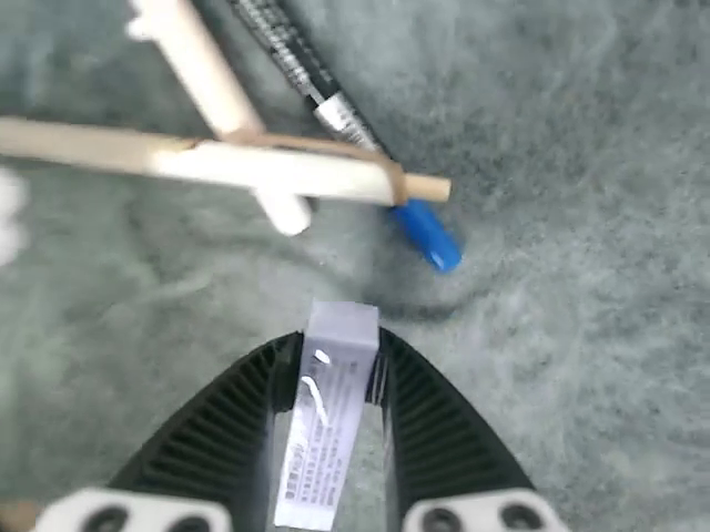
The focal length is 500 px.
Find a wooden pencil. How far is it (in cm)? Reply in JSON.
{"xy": [111, 144], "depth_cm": 14.0}
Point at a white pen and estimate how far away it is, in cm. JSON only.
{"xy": [212, 65], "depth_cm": 13.4}
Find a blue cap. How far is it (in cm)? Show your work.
Position in the image: (427, 232)
Opposite edges: (404, 203), (454, 267)
Size in pixels = sqrt((454 - 404)^2 + (267 - 203)^2) = 81 px
True size: about 2.5 cm
Distance from the camera = focal length * true size / size in pixels = 500 * 2.5 / 81 = 15.4 cm
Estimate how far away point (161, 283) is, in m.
0.168
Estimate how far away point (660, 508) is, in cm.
19.5
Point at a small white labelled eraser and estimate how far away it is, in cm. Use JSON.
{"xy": [326, 409], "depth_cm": 12.5}
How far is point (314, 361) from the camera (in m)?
0.120
